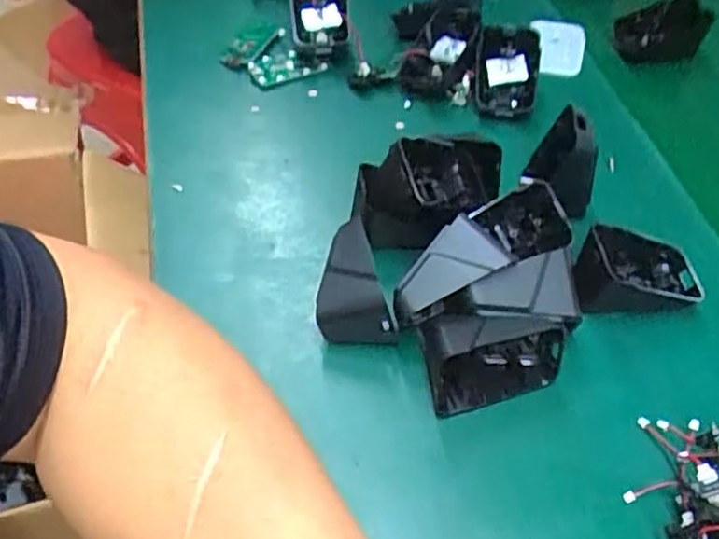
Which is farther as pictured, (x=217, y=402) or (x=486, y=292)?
(x=486, y=292)

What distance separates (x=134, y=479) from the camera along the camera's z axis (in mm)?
272

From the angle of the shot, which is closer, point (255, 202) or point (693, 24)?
point (255, 202)

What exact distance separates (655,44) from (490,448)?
0.373 m

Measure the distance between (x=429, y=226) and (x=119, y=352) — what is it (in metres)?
0.195

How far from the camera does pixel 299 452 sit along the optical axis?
0.295m

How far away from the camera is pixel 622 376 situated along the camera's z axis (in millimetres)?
387

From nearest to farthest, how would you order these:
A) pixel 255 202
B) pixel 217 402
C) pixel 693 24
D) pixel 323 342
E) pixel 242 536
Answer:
pixel 242 536 < pixel 217 402 < pixel 323 342 < pixel 255 202 < pixel 693 24

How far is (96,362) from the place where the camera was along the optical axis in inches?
11.23

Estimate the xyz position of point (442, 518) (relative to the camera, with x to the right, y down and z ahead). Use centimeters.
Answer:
(3.9, 11.8, 33.9)

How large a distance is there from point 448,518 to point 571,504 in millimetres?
59

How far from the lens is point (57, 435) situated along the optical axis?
28.1 cm

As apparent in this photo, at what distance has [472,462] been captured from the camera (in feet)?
1.167

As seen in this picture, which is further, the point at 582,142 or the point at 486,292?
the point at 582,142

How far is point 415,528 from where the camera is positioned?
33.7cm

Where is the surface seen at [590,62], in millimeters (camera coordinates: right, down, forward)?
(182, -163, 566)

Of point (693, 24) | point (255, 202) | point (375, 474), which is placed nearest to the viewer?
point (375, 474)

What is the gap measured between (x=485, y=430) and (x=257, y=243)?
17.5 cm

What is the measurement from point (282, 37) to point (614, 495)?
40.6 cm

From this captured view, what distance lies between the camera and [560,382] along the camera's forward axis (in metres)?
0.381

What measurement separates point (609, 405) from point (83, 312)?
0.262m

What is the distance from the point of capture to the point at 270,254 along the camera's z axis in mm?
434

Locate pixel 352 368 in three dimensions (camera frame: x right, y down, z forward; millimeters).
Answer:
(-4, 54, 391)
